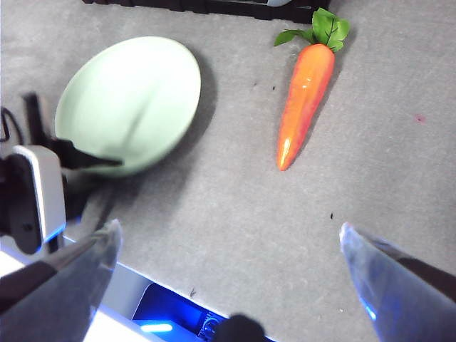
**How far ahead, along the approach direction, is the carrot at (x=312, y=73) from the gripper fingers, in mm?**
Roughly 235 millimetres.

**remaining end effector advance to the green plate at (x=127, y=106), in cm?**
32.5 centimetres along the approach axis.

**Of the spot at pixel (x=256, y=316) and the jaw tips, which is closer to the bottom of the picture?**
The spot at pixel (x=256, y=316) is closer to the bottom edge than the jaw tips.

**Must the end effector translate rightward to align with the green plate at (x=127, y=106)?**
no

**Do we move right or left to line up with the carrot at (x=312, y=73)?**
That's right.

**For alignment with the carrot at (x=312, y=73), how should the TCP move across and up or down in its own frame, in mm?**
Go 83 millimetres to the right and 45 millimetres up.

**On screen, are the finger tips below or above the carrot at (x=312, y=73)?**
The finger tips appear below the carrot at (x=312, y=73) in the camera image.

